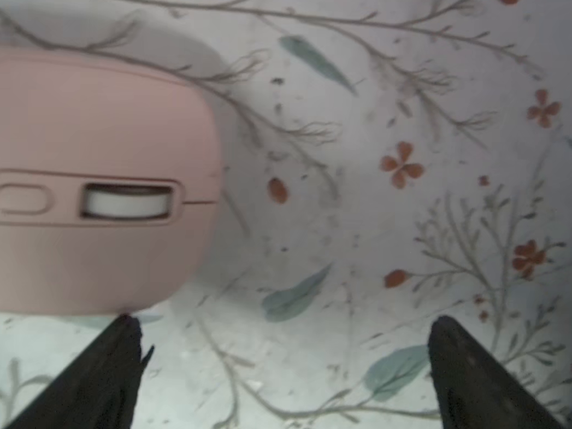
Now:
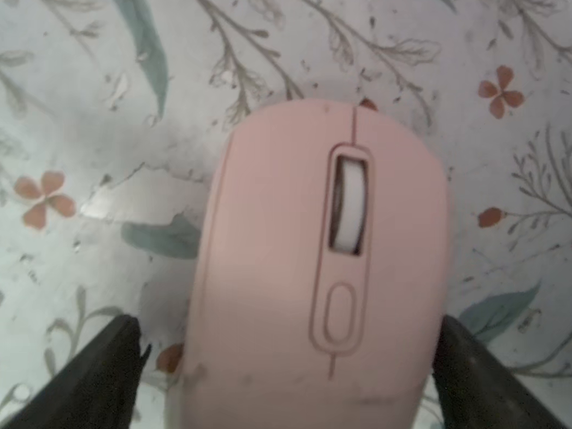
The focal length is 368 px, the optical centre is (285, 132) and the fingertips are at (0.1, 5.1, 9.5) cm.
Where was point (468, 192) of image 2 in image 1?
[373, 257]
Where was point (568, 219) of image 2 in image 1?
[469, 276]
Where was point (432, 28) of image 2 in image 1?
[335, 111]
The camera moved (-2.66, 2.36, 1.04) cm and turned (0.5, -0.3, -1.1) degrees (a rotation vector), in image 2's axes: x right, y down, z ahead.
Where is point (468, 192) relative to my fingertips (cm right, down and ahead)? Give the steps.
In image 1: (373, 257)
Lens distortion: small
With the camera's turn undone = (373, 257) rotated by (-0.5, 0.3, 1.1) degrees = (373, 262)
Disparity in x = 373 − 468 = -95 px
Pixels from centre = 373 − 285 = 88 px
Depth = (focal length × move right − pixels from centre × move ahead) / disparity = (368 × (-2.66) − 88 × 1.04) / (-95) = (-978.88 − 91.52) / (-95) = -1070.4 / (-95) = 11.3 cm
Right of the camera = (x − centre x) × depth / focal length = (468 − 285) × 11.3 / 368 = 5.6 cm
Down from the camera = (y − centre y) × depth / focal length = (192 − 132) × 11.3 / 368 = 1.8 cm
From the fingertips = (right, down, depth) − fingertips = (5.6, 1.8, 11.3) − (0.1, 5.1, 9.5) = (5.5, -3.3, 1.8) cm
Is that point where the fingertips would close? no
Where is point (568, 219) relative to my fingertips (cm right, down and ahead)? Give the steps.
In image 1: (469, 276)
Lens distortion: small
With the camera's turn undone = (469, 276) rotated by (-0.5, 0.3, 1.1) degrees = (469, 284)
Disparity in x = 469 − 568 = -99 px
Pixels from centre = 469 − 285 = 184 px
Depth = (focal length × move right − pixels from centre × move ahead) / disparity = (368 × (-2.66) − 184 × 1.04) / (-99) = (-978.88 − 191.36) / (-99) = -1170.24 / (-99) = 11.8 cm
Right of the camera ≈ 9.1 cm
Down from the camera ≈ 2.6 cm
From the fingertips = (right, down, depth) − fingertips = (9.1, 2.6, 11.8) − (0.1, 5.1, 9.5) = (9.0, -2.5, 2.3) cm
Is that point where the fingertips would close? no
